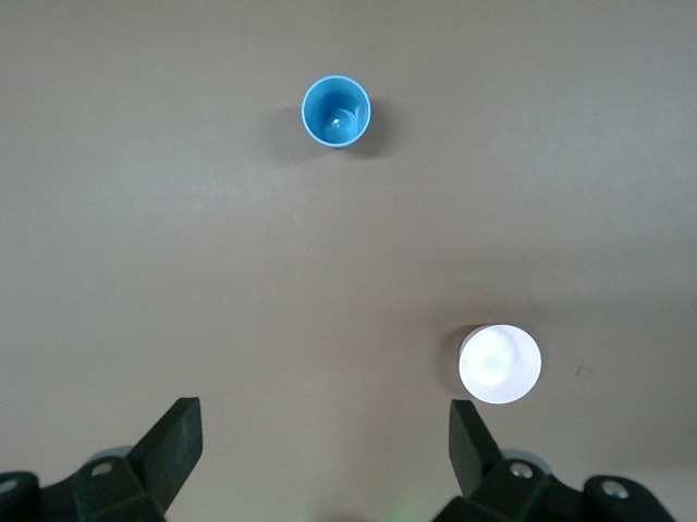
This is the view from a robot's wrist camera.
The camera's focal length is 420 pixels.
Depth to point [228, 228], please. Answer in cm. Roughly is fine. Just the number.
63
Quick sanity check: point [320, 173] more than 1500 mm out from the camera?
Nope
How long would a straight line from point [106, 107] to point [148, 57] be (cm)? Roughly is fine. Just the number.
10
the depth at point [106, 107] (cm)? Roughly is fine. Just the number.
61
